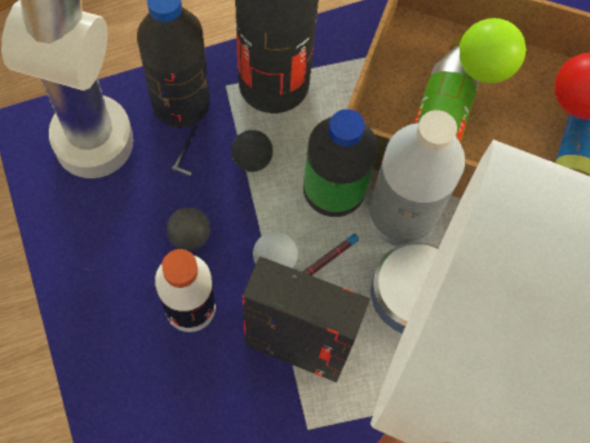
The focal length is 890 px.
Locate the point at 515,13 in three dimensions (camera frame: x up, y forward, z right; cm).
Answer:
(21.3, 93.2, 22.5)

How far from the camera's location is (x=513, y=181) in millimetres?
269

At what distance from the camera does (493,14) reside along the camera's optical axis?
94.5cm

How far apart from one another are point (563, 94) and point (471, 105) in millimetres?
89

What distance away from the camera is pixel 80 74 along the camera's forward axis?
2.356ft

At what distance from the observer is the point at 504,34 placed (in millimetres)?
851

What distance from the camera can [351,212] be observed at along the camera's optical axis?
2.939 feet

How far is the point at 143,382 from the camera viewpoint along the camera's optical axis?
0.827 meters

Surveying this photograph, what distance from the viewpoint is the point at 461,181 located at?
0.873 metres

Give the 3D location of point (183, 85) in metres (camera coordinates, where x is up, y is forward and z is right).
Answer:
(0.130, 0.847, -0.107)

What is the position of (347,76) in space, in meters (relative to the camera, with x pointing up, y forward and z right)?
(0.154, 0.953, 0.056)

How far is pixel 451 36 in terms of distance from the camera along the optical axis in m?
0.972

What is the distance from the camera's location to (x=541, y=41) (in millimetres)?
960
